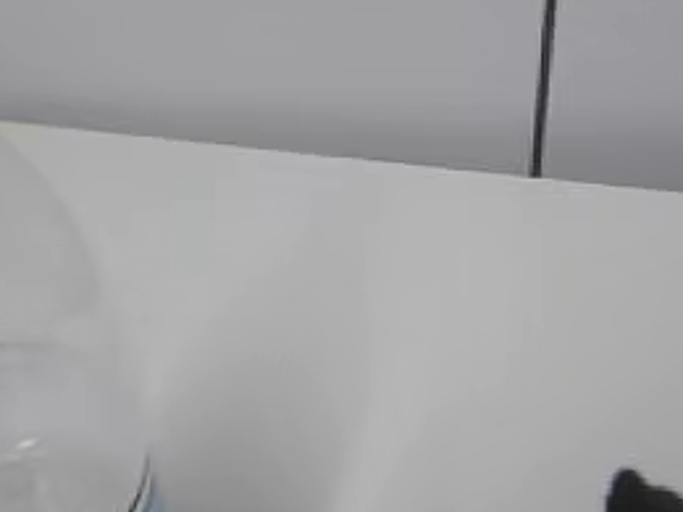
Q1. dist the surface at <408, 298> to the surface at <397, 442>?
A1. 66 mm

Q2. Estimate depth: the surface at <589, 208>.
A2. 480 mm

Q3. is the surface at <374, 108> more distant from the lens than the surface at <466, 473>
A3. yes

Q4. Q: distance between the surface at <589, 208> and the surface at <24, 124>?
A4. 242 mm

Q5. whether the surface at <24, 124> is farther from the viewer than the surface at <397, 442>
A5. yes

